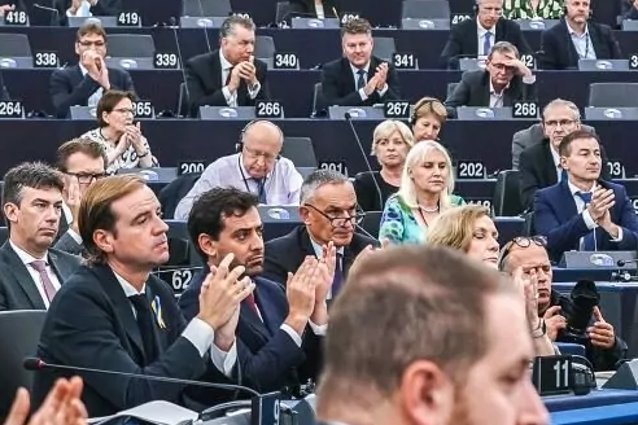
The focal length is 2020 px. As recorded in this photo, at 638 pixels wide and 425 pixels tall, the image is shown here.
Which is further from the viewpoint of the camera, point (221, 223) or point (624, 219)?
point (624, 219)

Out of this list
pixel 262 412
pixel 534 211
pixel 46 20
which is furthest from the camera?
pixel 46 20

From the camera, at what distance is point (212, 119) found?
32.7 ft

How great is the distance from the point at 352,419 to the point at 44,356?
9.61 ft

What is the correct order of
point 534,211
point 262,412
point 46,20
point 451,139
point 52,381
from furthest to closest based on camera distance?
point 46,20
point 451,139
point 534,211
point 52,381
point 262,412

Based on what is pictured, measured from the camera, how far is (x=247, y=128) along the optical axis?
27.3 feet

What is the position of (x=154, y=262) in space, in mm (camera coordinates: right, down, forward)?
(-395, 121, 4896)

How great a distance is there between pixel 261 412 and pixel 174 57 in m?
7.42

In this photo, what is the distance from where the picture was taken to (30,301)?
19.0 feet

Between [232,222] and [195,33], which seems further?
[195,33]

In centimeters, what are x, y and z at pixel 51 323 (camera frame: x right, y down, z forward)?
(-63, 26, 478)

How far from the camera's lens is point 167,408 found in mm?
4120

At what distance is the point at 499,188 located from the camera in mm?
9130

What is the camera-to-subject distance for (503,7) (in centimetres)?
1218

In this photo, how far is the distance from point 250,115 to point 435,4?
259 centimetres

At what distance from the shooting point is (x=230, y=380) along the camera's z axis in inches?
194

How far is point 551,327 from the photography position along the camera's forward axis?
5.23 meters

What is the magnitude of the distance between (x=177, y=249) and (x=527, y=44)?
4378mm

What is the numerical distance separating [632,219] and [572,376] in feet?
13.5

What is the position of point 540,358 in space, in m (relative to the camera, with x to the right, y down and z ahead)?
(0.47, 0.31, 4.27)

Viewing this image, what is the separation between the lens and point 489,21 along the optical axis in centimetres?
1149

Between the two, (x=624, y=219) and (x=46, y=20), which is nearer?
(x=624, y=219)

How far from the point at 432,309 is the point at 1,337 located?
325cm
